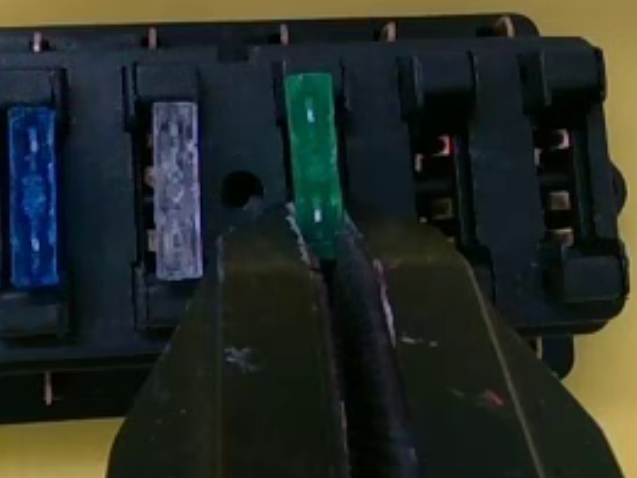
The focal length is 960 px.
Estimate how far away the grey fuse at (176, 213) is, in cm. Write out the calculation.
Actual size ≈ 1.9 cm
Endpoints: (173, 103), (178, 281)
Size in the image = √((178 - 173)² + (281 - 103)²) = 178 px
Depth = focal length · actual size / size in the image = 960 · 1.9 / 178 = 10.2 cm
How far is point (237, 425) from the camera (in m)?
0.063
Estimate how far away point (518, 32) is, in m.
0.128
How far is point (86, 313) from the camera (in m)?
0.104
